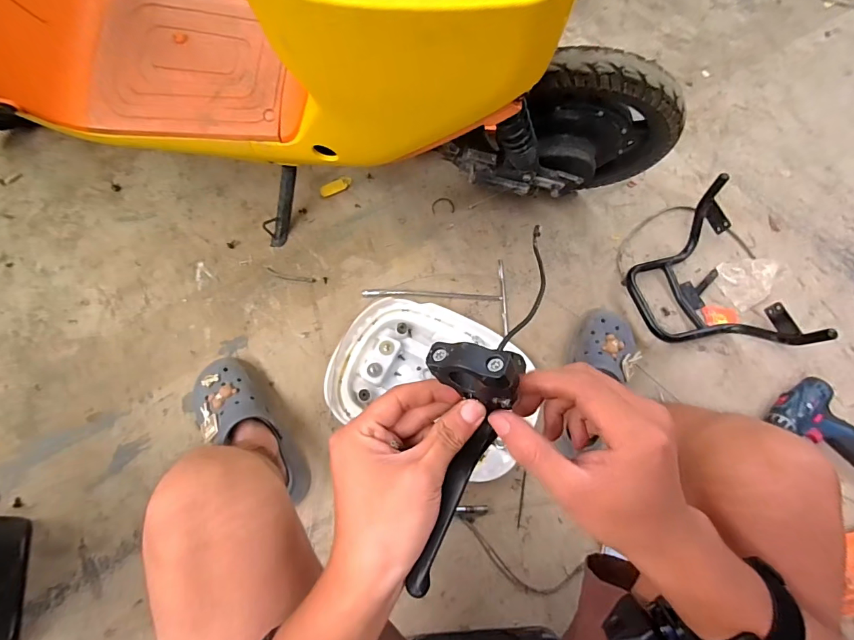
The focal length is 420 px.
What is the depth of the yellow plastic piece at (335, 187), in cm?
91.7
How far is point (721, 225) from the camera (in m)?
0.72
